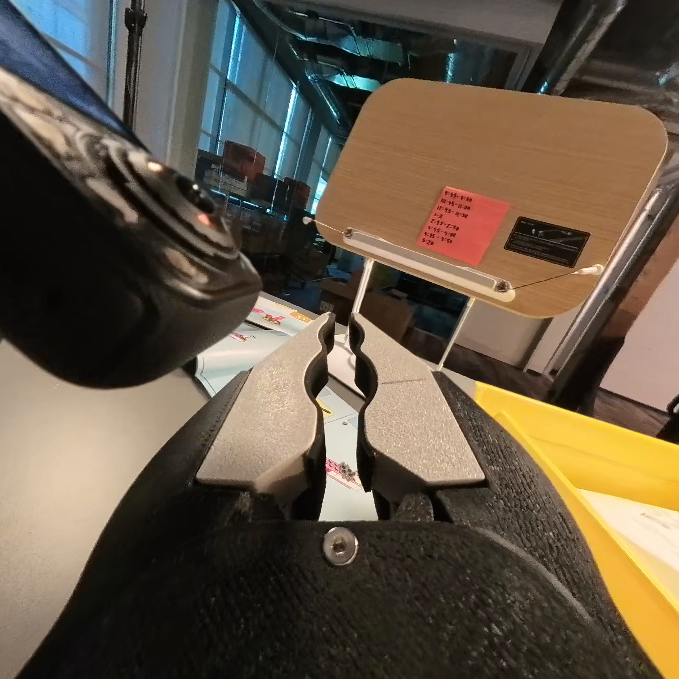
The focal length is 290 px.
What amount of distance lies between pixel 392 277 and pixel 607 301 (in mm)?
2628

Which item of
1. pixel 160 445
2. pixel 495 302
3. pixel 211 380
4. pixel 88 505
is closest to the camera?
pixel 88 505

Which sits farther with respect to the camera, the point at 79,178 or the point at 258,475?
the point at 258,475

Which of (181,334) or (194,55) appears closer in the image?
(181,334)

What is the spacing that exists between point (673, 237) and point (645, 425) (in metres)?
2.12

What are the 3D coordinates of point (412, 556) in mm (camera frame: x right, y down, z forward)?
(12, 36, 48)

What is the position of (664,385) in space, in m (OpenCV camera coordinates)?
(3.976, 0.571, 3.549)

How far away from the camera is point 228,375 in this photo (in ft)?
0.95

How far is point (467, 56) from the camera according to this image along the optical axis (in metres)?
2.91

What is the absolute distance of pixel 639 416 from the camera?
330.1 cm

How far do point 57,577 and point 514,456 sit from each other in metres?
0.18

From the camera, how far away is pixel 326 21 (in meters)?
2.92

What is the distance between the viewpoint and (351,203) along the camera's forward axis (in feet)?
1.30

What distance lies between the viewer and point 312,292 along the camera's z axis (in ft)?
13.04

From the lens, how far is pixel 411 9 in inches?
85.21

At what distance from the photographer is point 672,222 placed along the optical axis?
1990mm

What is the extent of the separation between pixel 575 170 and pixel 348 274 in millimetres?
4484

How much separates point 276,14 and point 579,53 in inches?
109.65

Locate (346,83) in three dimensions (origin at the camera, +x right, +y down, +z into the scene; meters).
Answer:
(0.095, -3.380, 3.928)

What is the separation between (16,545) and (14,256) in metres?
0.17

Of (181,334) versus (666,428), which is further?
(666,428)

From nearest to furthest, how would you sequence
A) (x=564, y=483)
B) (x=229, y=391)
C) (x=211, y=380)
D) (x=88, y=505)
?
(x=229, y=391)
(x=564, y=483)
(x=88, y=505)
(x=211, y=380)

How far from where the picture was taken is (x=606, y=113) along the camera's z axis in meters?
0.30
